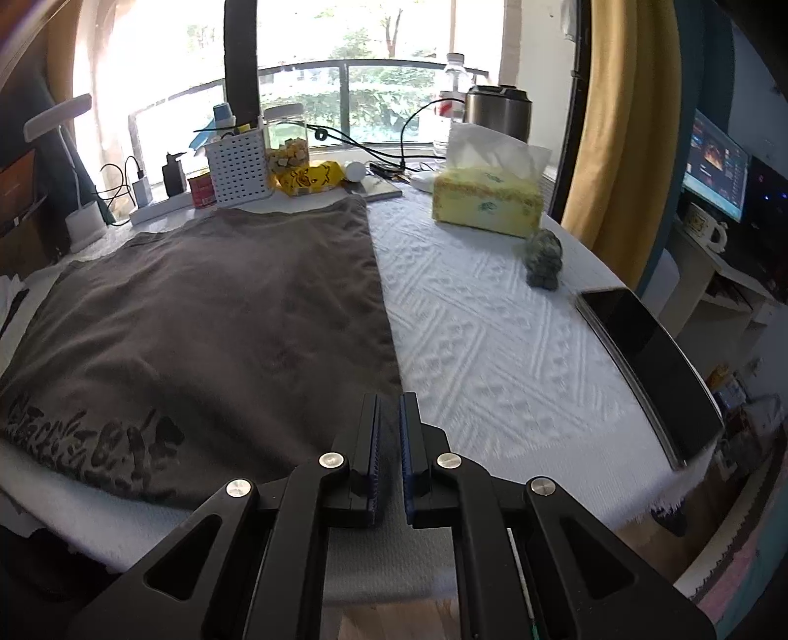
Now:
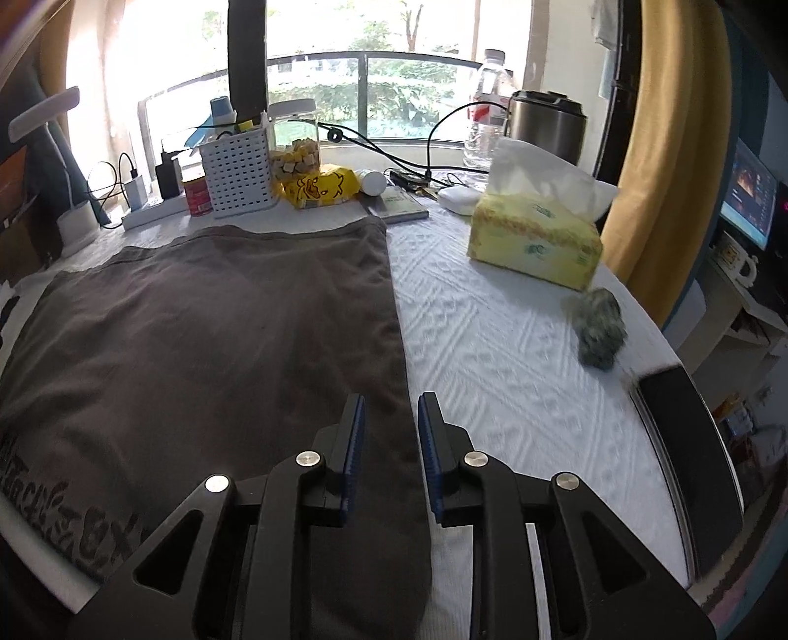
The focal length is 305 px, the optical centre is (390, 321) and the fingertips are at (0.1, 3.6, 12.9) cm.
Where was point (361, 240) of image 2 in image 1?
[345, 212]
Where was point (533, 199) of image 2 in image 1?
[485, 170]
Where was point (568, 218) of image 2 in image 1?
[515, 182]
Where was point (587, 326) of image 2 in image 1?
[530, 255]
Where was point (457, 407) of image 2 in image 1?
[422, 311]
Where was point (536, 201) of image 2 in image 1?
[488, 171]
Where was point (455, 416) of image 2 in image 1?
[421, 316]
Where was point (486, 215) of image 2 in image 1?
[444, 182]
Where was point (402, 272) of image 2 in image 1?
[379, 232]
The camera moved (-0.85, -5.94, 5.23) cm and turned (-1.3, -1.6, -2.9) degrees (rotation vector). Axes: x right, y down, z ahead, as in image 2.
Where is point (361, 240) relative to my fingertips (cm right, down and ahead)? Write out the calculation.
In image 1: (345, 212)
Lens distortion: too large to triangulate
Estimated depth: about 27.7 cm
Right of the camera: about -2.7 cm
Down from the camera: about -7.6 cm
Offset = (right, down, depth) - fingertips = (-2.7, -7.6, 27.7) - (0.1, 3.6, 12.9) = (-2.8, -11.2, 14.8) cm
Between the fingers? no
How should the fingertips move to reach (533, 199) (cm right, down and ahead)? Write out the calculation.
In image 1: (485, 170)
Lens distortion: too large to triangulate
Estimated depth: about 23.4 cm
Right of the camera: about 12.8 cm
Down from the camera: about -10.9 cm
Offset = (right, down, depth) - fingertips = (12.8, -10.9, 23.4) - (0.1, 3.6, 12.9) = (12.7, -14.5, 10.5) cm
Between the fingers? no
